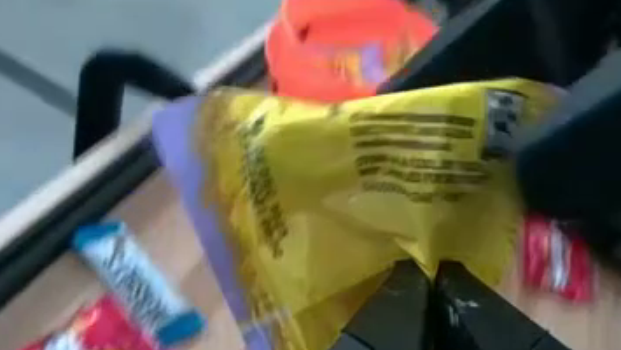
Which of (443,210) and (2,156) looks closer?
(443,210)

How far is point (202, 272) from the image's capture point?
38.2 centimetres

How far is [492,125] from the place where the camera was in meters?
0.097

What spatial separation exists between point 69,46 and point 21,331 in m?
1.690

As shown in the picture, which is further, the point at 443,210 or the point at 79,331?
the point at 79,331

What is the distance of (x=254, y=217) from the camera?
0.351 ft

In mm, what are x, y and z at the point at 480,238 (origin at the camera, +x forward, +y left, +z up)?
(101, -31, -12)

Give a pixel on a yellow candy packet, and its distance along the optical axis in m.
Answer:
(341, 196), 0.101 m

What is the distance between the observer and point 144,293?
345 millimetres

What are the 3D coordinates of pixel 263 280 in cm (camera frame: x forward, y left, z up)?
(10.8, 0.8, -2.0)

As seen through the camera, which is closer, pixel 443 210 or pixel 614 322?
pixel 443 210

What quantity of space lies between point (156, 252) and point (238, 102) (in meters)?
0.295

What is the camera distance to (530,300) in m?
0.453

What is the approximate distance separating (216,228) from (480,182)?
50 millimetres

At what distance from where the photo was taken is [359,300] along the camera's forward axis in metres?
0.101

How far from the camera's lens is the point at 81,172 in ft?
1.293

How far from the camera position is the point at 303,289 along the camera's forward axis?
0.104 m

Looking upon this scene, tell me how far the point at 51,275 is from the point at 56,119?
1.378m
